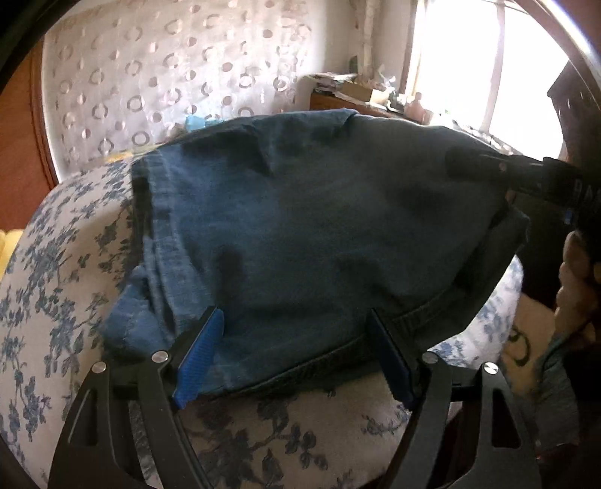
The surface at (188, 383) or the surface at (218, 93): which one is nearer the camera? The surface at (188, 383).
Measured from the camera, is the surface at (224, 371) farther than the surface at (209, 96)? Nope.
Less than 20 cm between the lens and the surface at (138, 351)? Yep.
Looking at this photo, would you say the surface at (189, 201) is nearer to the camera than the surface at (142, 118)? Yep.
